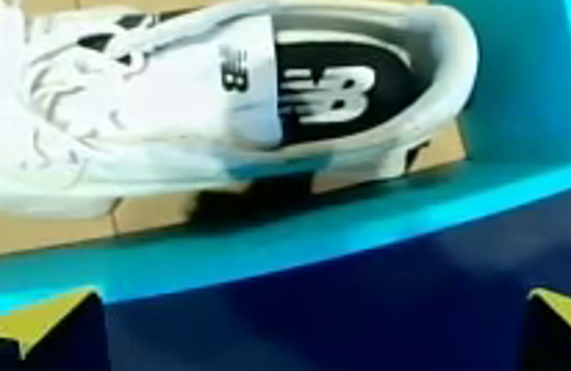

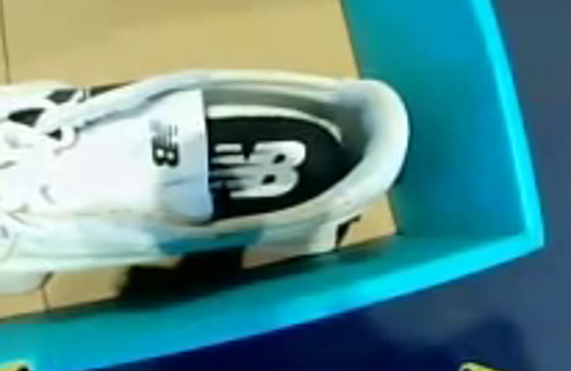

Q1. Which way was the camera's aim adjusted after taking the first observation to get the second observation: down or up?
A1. Up

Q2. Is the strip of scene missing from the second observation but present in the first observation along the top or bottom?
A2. Bottom

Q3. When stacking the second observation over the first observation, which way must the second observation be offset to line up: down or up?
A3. Up

